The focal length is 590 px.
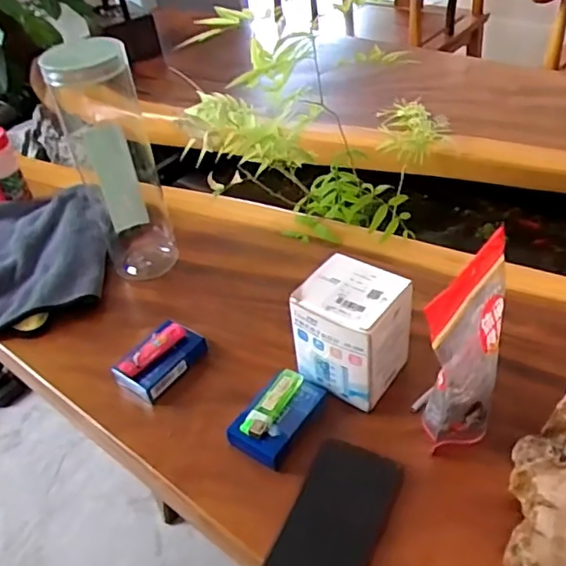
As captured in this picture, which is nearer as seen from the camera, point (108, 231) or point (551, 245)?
point (108, 231)

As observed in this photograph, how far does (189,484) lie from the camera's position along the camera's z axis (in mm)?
543

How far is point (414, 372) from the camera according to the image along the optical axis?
61.4cm

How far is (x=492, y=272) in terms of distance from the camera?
1.585ft

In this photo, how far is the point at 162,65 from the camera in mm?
1355

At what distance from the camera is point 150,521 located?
4.260 ft

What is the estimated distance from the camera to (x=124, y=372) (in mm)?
618

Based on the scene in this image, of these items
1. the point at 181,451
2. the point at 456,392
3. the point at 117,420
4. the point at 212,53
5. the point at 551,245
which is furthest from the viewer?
the point at 212,53

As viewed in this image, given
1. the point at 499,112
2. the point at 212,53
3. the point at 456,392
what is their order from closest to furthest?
the point at 456,392
the point at 499,112
the point at 212,53

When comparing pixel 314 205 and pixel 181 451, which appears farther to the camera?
pixel 314 205

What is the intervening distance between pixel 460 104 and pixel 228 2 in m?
1.59

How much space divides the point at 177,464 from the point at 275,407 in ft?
0.35

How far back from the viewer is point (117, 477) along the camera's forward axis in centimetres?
148.3

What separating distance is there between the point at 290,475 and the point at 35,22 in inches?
72.12

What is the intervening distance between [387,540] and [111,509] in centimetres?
103.7

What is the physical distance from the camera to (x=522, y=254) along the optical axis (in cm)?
88.6

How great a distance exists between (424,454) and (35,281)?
0.53 m

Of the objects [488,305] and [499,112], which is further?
[499,112]

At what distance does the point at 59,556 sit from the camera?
4.161 feet

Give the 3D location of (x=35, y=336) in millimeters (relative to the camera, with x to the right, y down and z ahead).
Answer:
(-304, 66, 731)

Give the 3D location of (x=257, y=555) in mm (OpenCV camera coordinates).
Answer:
(-21, 221, 482)

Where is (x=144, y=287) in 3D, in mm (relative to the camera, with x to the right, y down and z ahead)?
(-188, 6, 805)

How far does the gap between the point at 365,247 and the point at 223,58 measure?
898mm
